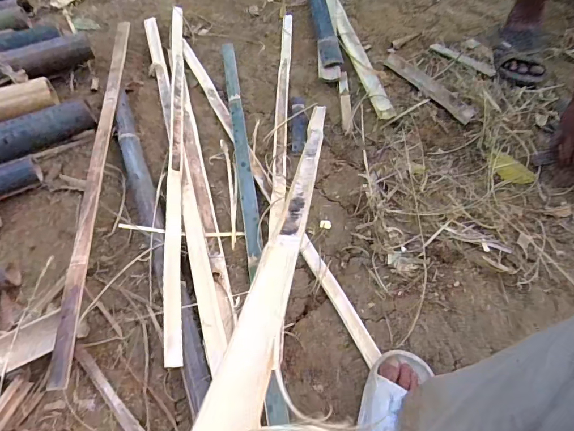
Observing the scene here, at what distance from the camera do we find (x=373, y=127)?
91.0cm

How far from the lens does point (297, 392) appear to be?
60.1 cm

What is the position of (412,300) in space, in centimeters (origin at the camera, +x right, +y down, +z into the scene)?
(22.7, 15.3, 66.3)

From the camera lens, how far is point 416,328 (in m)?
0.636

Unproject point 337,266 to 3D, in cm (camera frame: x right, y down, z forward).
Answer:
(9.7, 9.8, 71.1)

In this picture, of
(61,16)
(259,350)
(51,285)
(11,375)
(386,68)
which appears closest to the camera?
(259,350)

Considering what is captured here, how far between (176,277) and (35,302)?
0.273 m

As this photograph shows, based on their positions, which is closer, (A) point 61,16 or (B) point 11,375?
(B) point 11,375

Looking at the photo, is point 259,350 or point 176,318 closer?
point 259,350

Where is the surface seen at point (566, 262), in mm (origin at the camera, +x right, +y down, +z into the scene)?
(533, 89, 689)

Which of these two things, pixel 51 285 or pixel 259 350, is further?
pixel 51 285

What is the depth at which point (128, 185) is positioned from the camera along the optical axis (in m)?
0.802

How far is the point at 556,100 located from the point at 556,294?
523 mm

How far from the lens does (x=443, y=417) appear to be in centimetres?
43.5

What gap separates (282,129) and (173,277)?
43.5cm

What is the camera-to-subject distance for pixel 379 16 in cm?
118.6

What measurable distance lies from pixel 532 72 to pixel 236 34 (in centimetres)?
84.6

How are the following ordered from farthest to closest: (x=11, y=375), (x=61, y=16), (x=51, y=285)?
(x=61, y=16)
(x=51, y=285)
(x=11, y=375)

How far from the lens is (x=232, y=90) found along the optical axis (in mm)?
956

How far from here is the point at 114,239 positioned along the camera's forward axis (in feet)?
2.530

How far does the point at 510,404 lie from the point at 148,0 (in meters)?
1.492

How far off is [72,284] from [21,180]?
31.2 centimetres

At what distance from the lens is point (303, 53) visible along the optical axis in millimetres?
1096
